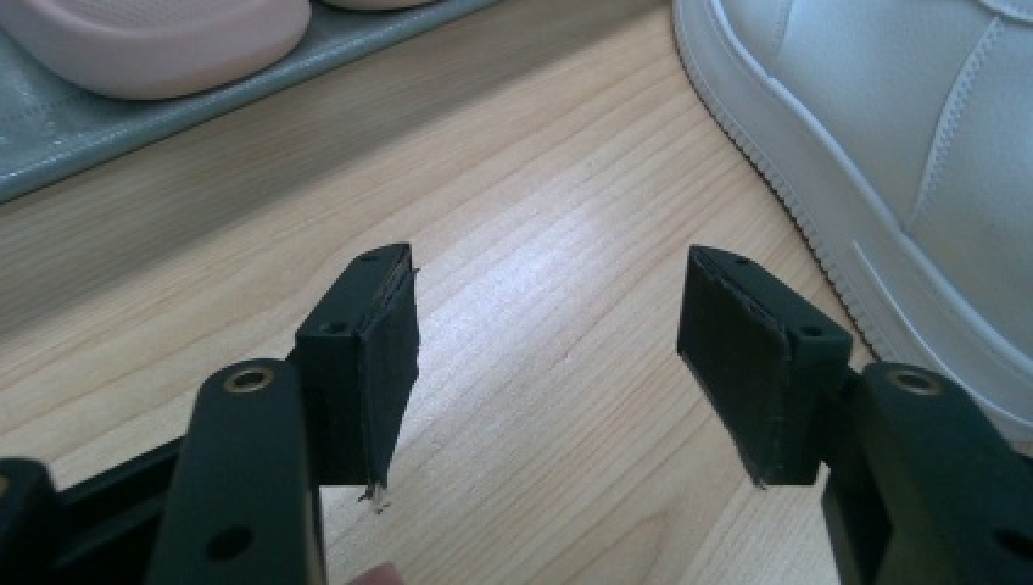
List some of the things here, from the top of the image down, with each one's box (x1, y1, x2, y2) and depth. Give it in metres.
1. white leather shoe: [675, 0, 1033, 441], 0.175 m
2. gray tray: [0, 0, 499, 202], 0.168 m
3. white leather shoe: [0, 0, 312, 100], 0.158 m

